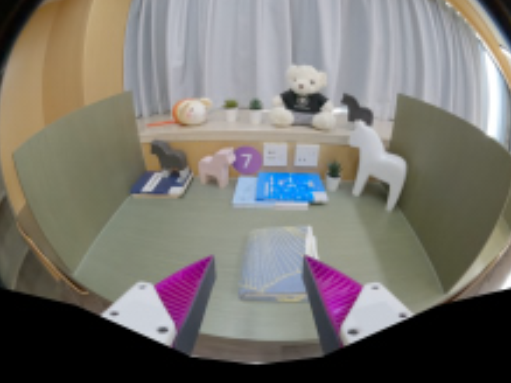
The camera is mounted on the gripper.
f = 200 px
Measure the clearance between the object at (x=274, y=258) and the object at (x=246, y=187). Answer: 14 cm
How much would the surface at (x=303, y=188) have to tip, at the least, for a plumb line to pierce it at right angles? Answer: 2 degrees
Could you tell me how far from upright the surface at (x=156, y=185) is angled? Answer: 89 degrees
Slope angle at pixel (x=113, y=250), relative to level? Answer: 0 degrees
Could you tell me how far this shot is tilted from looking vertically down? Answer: 56 degrees
